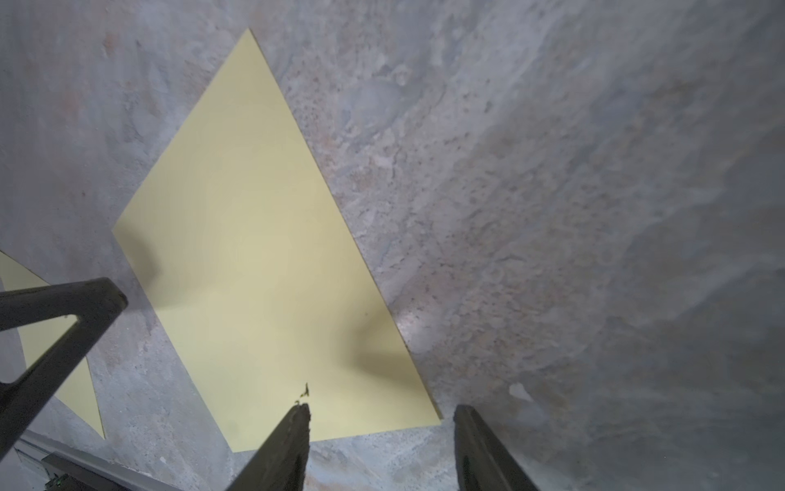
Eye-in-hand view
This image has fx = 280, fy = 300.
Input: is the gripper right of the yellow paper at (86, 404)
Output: Yes.
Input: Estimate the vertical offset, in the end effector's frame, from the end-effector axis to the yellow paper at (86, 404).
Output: 146 mm down.
